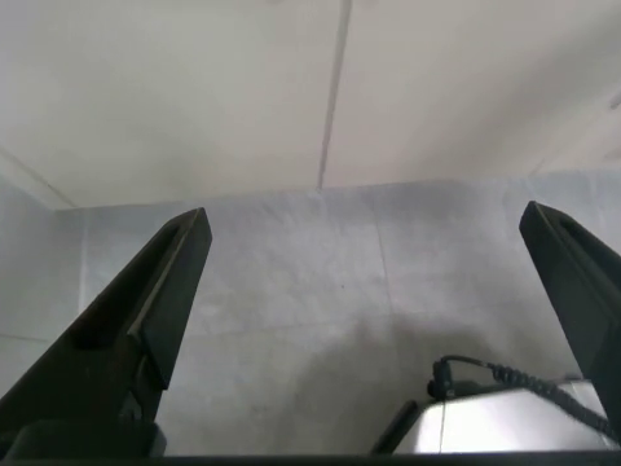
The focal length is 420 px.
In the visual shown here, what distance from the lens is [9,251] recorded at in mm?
576

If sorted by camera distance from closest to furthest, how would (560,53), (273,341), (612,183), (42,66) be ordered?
(42,66), (560,53), (273,341), (612,183)

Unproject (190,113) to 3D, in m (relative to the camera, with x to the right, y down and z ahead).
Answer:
(-0.129, -0.130, 0.469)

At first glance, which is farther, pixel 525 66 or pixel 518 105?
pixel 518 105

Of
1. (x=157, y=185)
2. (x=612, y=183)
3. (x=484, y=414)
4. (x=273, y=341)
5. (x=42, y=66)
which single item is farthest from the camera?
(x=612, y=183)

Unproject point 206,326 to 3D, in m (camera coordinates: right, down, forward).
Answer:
(-0.180, 0.163, 0.743)

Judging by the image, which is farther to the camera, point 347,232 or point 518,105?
point 347,232

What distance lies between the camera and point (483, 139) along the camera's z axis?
1.980ft

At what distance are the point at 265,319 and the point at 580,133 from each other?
1.951 feet

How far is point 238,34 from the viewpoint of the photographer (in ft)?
1.213

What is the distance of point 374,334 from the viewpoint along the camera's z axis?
75.5cm

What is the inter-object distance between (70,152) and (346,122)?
33.1 centimetres

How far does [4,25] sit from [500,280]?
79.7 centimetres

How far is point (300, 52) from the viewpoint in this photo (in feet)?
1.303

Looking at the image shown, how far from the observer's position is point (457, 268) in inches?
31.48

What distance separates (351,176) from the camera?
0.677 m

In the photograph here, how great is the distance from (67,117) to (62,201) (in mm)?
235

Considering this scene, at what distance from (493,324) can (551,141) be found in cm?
34.2

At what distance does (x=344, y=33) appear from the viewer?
1.248 ft

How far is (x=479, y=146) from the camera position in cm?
62.9

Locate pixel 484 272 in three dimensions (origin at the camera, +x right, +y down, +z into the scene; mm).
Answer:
(337, 76, 799)

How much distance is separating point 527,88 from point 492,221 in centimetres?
38.7
